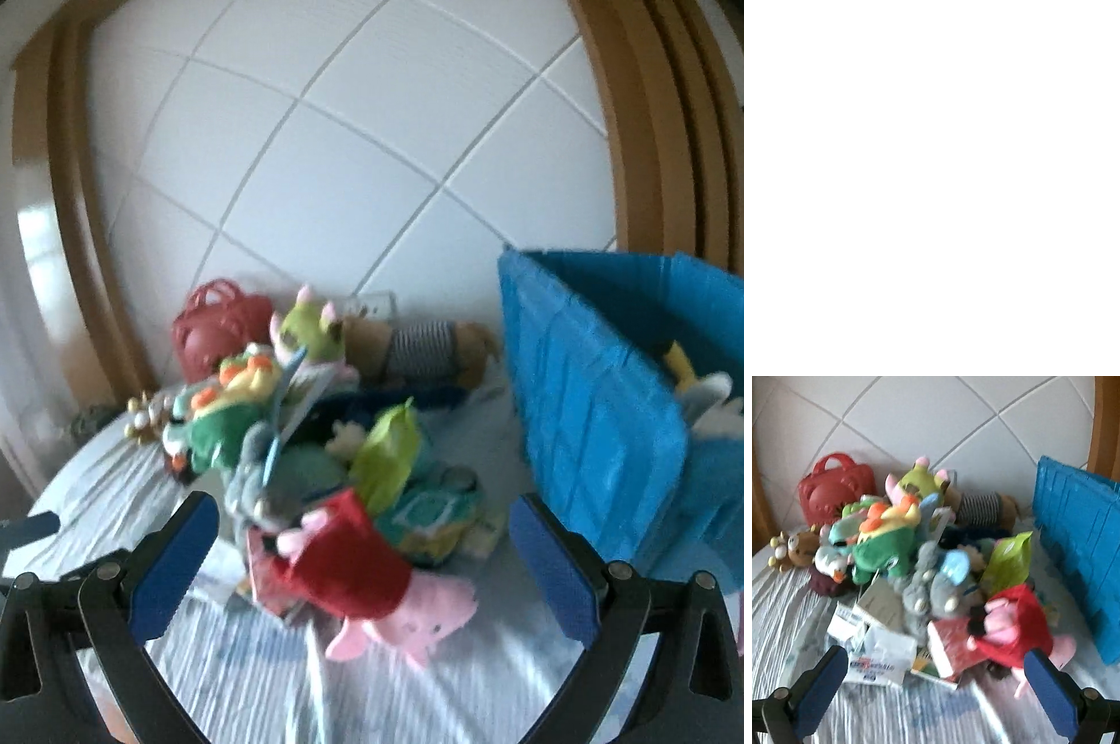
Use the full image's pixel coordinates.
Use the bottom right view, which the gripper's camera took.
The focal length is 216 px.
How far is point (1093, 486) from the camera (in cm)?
31.5
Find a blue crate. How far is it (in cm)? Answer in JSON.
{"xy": [1112, 573], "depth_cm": 28.4}
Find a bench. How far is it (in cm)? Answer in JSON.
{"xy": [760, 615], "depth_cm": 45.0}
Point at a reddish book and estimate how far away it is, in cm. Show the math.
Pixel: (952, 654)
Edges: (940, 620), (965, 669)
Size in the image = sqrt((965 - 940)^2 + (669 - 620)^2) = 55 px
Physical size: about 8.5 cm
Distance = focal length * physical size / size in the image = 216 * 8.5 / 55 = 33.4 cm
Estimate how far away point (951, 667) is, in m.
0.305
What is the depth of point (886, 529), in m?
0.354
